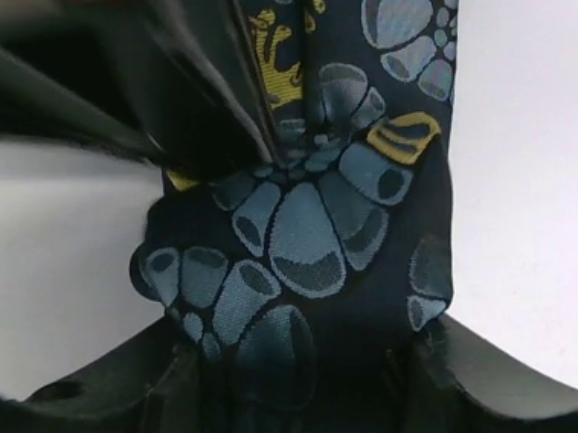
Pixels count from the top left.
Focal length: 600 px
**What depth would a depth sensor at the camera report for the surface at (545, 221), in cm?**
Approx. 15.7 cm.

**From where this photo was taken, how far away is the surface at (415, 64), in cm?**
Approx. 13.1 cm.

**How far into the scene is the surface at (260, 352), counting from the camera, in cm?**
Approx. 10.4 cm.

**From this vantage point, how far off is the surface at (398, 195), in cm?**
Approx. 10.6 cm.

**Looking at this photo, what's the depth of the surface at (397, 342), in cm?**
Approx. 10.5 cm.

